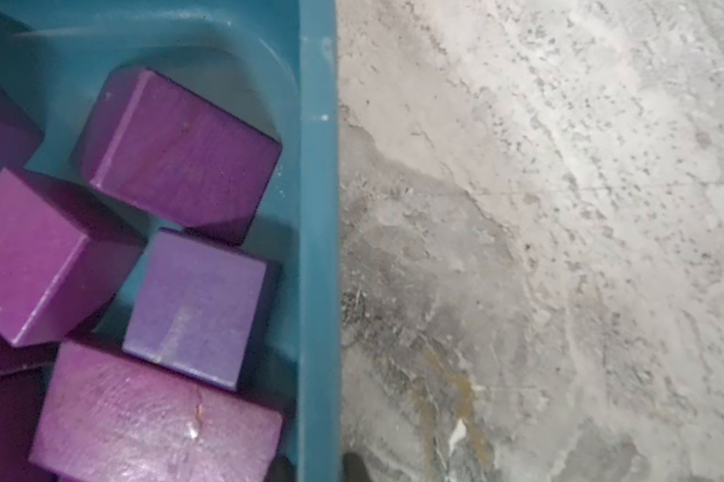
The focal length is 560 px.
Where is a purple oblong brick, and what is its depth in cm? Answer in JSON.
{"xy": [167, 152], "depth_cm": 12.4}
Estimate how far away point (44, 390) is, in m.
0.13
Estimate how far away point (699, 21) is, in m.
0.14
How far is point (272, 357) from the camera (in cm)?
12.6
